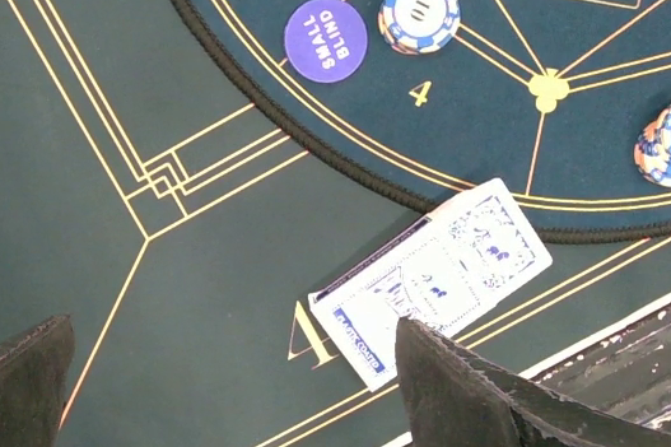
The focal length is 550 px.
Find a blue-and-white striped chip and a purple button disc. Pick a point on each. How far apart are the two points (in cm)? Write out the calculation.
Blue-and-white striped chip: at (422, 9), depth ≈ 29.8 cm
Purple button disc: at (324, 29), depth ≈ 31.1 cm
Offset across the image ≈ 5.3 cm
Depth offset = 31.1 − 29.8 = 1.3 cm
Distance = √(offset across the image² + depth offset²) = √(5.3² + 1.3²) = 5.5 cm
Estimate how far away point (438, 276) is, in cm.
31.8
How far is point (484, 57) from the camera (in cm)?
31.9
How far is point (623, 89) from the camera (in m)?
0.324
